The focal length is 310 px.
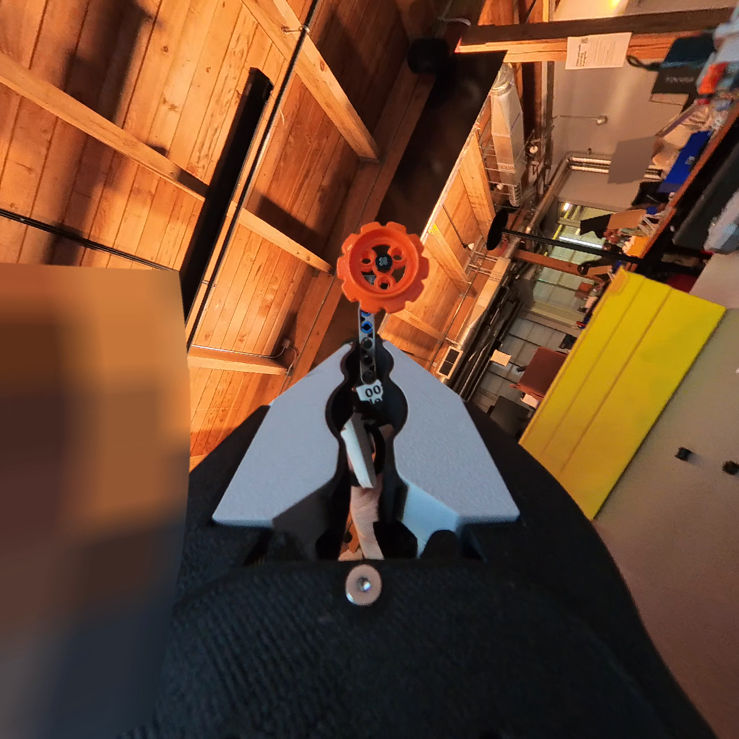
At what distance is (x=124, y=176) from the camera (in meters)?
1.962

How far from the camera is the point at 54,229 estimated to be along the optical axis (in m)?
1.789

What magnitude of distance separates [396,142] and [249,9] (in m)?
1.554

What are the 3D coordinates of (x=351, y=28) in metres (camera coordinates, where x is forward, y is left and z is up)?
(2.663, 0.157, 2.927)

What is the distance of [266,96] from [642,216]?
10.181ft

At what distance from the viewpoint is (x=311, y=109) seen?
2.704 m

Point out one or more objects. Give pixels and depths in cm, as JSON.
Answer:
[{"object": "dark grey perforated beam", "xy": [366, 351], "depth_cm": 14.2}, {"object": "orange sprocket wheel", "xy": [382, 267], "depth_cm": 13.4}]

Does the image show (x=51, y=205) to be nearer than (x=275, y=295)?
Yes

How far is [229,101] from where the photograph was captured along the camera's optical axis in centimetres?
221.6

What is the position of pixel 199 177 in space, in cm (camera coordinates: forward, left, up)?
(228.0, 125.0, 141.4)

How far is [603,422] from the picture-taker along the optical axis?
35.1cm

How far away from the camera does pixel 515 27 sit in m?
2.697

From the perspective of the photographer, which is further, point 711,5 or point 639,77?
point 639,77

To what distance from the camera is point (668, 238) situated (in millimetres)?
2579

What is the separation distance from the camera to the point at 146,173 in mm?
2038

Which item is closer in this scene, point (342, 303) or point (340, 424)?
point (340, 424)

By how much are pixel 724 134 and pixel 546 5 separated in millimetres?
4182

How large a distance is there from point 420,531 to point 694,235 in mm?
611
